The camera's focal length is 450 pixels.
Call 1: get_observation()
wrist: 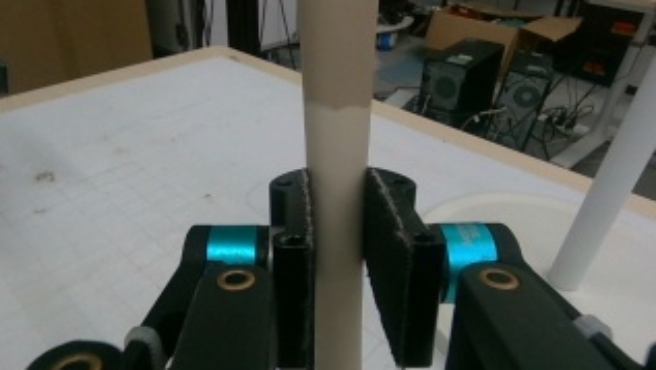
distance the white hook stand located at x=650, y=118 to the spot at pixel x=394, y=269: 22.2 centimeters
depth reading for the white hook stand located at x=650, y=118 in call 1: 23.8 centimeters
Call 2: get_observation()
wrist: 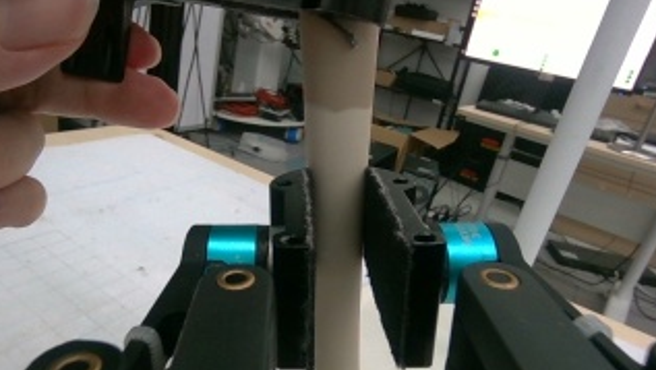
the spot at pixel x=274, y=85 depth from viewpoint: 331.3 centimeters
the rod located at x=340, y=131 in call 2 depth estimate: 8.6 centimeters
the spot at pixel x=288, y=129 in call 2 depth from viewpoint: 310.0 centimeters
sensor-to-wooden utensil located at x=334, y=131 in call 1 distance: 8.7 centimeters
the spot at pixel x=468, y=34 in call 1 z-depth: 242.7 centimeters
